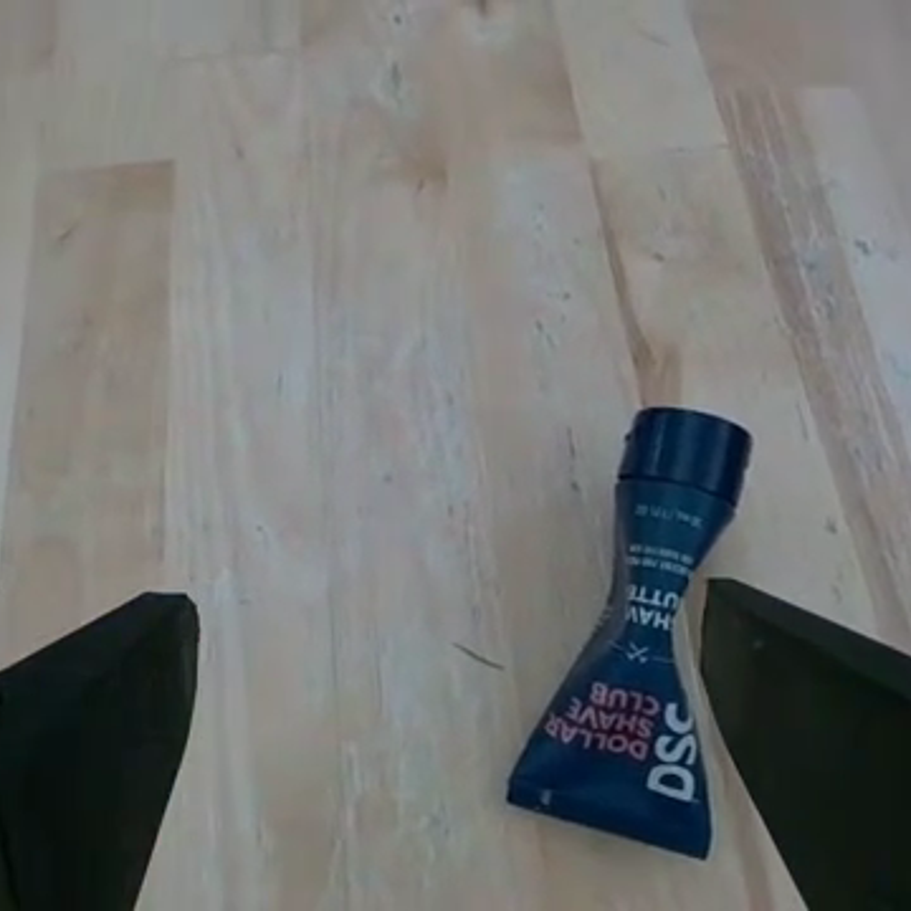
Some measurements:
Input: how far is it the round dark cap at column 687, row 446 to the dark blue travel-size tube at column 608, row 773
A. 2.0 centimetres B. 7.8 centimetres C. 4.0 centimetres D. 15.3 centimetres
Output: B
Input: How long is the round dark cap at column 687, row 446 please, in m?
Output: 0.028 metres.
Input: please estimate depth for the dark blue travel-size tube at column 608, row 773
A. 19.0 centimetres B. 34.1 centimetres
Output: A
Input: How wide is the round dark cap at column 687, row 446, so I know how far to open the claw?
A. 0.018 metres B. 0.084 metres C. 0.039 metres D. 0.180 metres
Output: A
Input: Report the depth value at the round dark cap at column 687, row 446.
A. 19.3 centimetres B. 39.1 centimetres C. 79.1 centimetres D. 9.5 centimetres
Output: A
